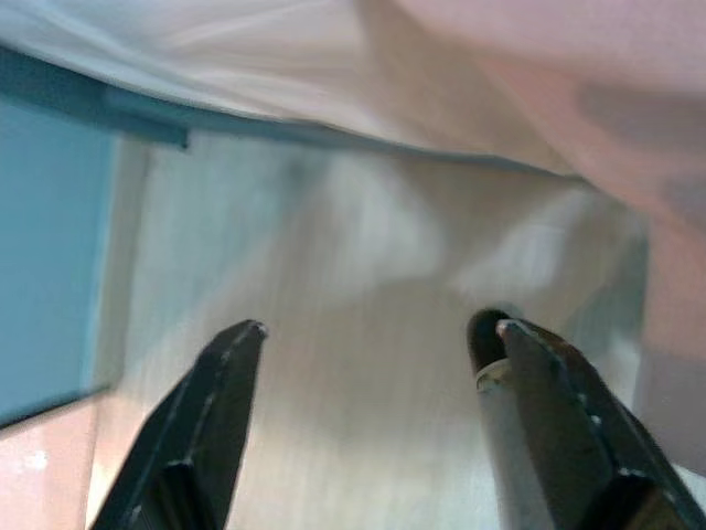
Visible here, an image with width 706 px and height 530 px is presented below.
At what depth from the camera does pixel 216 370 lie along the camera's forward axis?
82 millimetres

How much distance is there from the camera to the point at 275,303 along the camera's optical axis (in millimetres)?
692

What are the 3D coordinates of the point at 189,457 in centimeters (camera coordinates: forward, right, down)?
(6.7, -2.5, 2.9)

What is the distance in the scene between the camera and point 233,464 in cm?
8.4

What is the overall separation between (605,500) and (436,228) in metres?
0.560

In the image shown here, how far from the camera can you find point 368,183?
25.58 inches

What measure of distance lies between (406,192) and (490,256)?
0.476ft

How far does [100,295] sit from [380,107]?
2.131 ft

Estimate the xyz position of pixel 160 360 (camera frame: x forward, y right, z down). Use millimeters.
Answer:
(753, -332, 166)

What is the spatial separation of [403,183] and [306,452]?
42.1cm

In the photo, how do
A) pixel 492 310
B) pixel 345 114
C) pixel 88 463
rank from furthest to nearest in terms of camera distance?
pixel 88 463, pixel 492 310, pixel 345 114

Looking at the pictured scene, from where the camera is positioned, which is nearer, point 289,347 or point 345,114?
point 345,114

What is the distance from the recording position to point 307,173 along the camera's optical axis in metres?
0.682

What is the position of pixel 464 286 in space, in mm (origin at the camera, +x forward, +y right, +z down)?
(605, 145, 33)

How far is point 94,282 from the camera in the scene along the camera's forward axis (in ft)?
2.392

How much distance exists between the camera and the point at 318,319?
0.668m

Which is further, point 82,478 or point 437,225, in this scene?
point 82,478

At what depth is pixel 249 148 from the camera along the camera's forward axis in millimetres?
715

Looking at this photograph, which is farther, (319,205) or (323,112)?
(319,205)

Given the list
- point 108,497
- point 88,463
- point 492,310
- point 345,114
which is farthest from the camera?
point 88,463

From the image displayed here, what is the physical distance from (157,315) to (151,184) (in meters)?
0.223

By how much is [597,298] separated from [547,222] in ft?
0.368

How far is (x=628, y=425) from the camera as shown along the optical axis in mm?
72
